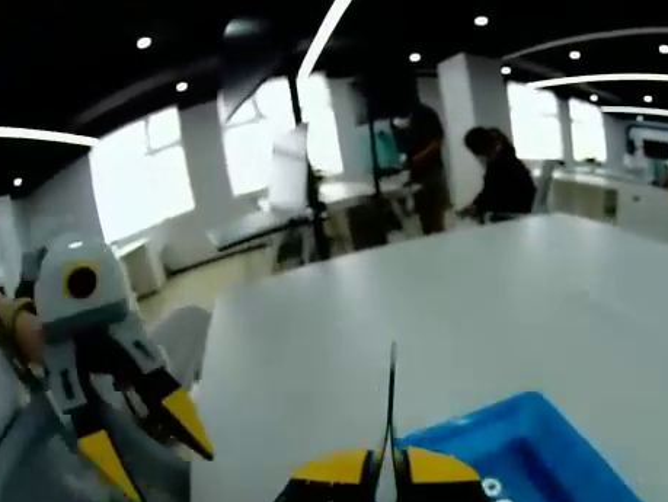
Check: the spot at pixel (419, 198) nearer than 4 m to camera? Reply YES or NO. YES
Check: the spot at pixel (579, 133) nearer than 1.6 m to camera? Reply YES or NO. NO
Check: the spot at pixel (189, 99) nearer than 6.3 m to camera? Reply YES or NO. YES
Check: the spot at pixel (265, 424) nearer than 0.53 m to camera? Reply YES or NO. YES
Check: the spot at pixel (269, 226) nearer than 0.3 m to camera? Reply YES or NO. NO
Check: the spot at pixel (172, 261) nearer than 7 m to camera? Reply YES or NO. YES
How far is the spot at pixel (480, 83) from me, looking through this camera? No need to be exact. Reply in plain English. That's 3.2 m.
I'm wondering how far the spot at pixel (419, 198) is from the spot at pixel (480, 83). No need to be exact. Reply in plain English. It comes to 2.2 m.
